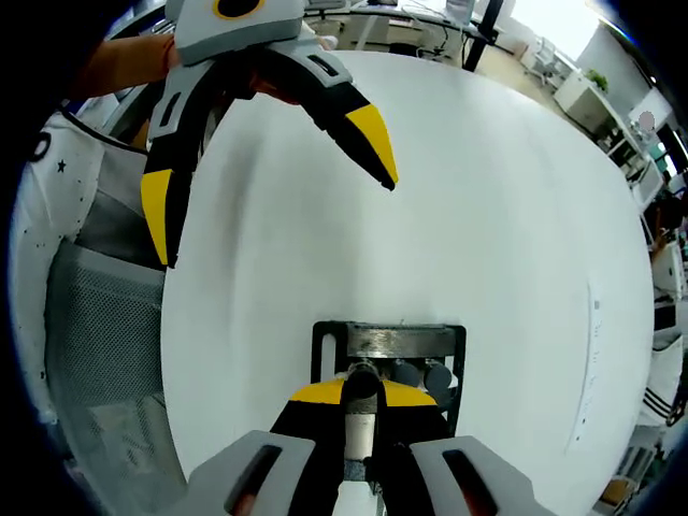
what is distance of pixel (x=287, y=301) to the camera
Answer: 19.4 cm
Measure the straight-line distance from the dark grey rubber stopper near (x=361, y=378) to pixel (x=366, y=259).
Answer: 11.7 cm
Give me the depth of the dark grey rubber stopper near (x=361, y=378).
Answer: 10.7 cm
